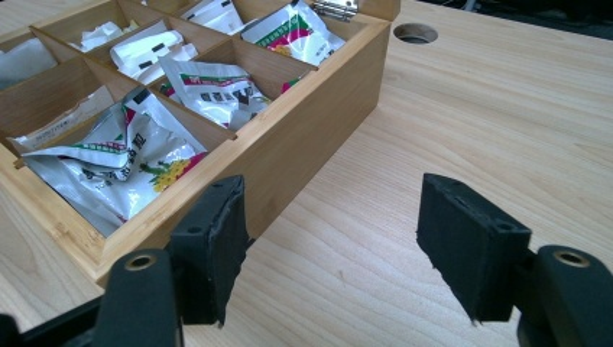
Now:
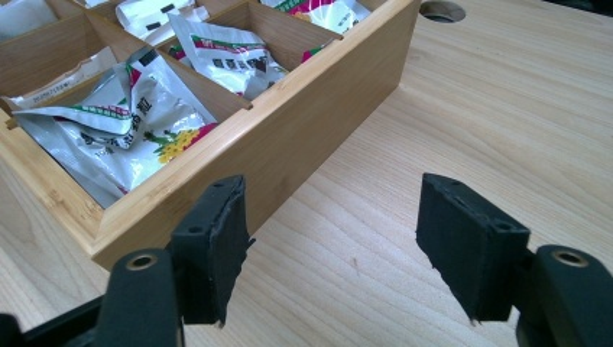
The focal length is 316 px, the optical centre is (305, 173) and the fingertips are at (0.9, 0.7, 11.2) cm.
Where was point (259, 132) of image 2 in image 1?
[246, 158]
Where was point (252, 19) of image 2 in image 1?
[236, 54]
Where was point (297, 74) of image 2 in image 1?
[277, 104]
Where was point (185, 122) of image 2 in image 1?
[177, 153]
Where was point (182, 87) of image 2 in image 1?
[174, 121]
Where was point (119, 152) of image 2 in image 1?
[117, 184]
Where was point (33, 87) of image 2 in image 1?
[36, 126]
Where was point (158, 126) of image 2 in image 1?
[153, 158]
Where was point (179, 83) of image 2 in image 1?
[171, 117]
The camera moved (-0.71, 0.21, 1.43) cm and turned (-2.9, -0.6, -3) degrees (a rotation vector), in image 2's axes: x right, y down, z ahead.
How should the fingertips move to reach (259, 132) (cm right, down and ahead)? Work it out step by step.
Same point in image 1: (246, 158)
Lens distortion: small
Corrected for the turn = (246, 158) rotated by (2.9, 0.6, 3) degrees = (250, 139)
Disparity in x = 250 - 259 = -9 px, too small to triangulate
Depth by eye ~ 13.5 cm
Right of the camera = (x - centre x) * depth / focal length = (259 - 305) * 13.5 / 316 = -2.0 cm
Down from the camera = (y - centre y) * depth / focal length = (132 - 173) * 13.5 / 316 = -1.8 cm
Offset = (right, down, depth) - fingertips = (-2.0, -1.8, 13.5) - (0.9, 0.7, 11.2) = (-2.9, -2.5, 2.3) cm
Between the fingers? no
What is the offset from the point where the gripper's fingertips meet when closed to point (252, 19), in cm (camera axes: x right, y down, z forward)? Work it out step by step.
Same point in image 1: (236, 54)
Lens distortion: small
Corrected for the turn = (236, 54) rotated by (2.9, 0.6, 3) degrees = (245, 32)
Disparity in y = 32 - 19 = 13 px
Pixels from centre = 32 - 173 = -141 px
Depth = (focal length * move down - pixels from centre * move ahead) / disparity = (316 * 0.21 - (-141) * 1.43) / 13 = (66.36 - (-201.63)) / 13 = 267.99 / 13 = 20.6 cm
Right of the camera = (x - centre x) * depth / focal length = (252 - 305) * 20.6 / 316 = -3.5 cm
Down from the camera = (y - centre y) * depth / focal length = (19 - 173) * 20.6 / 316 = -10.0 cm
Offset = (right, down, depth) - fingertips = (-3.5, -10.0, 20.6) - (0.9, 0.7, 11.2) = (-4.4, -10.7, 9.4) cm
Between the fingers? no
